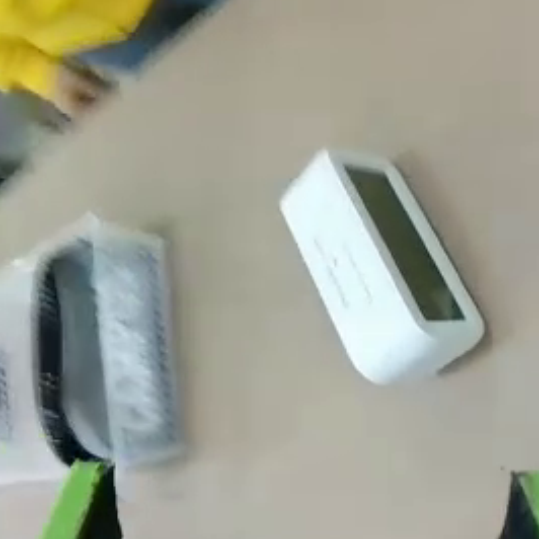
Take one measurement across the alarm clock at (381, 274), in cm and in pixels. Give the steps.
True span: about 14.3 cm
Opposite edges: (316, 157), (435, 372)
Span in pixels = sqrt((435 - 316)^2 + (372 - 157)^2) = 246 px
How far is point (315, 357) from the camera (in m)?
0.537
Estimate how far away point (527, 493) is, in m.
0.120
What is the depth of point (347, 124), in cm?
51.9
